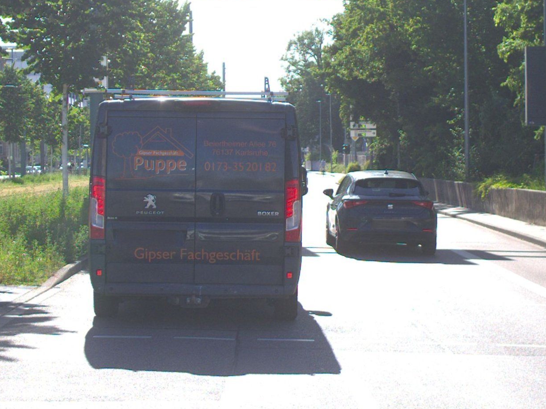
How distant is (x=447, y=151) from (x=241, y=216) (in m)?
52.9

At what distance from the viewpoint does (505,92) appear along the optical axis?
54.1 m

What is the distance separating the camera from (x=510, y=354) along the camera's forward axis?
1272cm

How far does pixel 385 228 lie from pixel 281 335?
11729 mm

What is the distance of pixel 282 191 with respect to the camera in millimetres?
13824

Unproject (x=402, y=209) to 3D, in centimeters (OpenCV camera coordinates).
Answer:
(215, 9, 2543)

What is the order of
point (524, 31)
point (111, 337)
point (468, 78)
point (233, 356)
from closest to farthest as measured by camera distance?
point (233, 356) < point (111, 337) < point (524, 31) < point (468, 78)

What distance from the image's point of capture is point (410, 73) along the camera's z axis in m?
69.1

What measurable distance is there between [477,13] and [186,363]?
43448 millimetres

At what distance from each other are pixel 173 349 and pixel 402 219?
1299 centimetres

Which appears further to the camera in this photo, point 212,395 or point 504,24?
point 504,24

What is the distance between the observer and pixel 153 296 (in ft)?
45.2

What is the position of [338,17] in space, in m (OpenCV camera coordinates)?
(3.08, -8.70, 71.04)

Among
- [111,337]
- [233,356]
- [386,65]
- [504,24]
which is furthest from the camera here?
[386,65]

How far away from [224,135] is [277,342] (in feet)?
6.42

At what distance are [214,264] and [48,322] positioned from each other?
1.89 m

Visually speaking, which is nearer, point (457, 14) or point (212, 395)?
point (212, 395)

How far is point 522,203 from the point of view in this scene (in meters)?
39.9

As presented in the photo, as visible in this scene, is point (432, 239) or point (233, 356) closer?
point (233, 356)

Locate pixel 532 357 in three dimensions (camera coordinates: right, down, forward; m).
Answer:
(2.15, 1.26, 12.70)

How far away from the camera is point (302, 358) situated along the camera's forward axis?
12288 mm

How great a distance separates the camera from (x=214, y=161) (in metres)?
13.8

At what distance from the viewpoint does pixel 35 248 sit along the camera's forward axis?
2075 cm
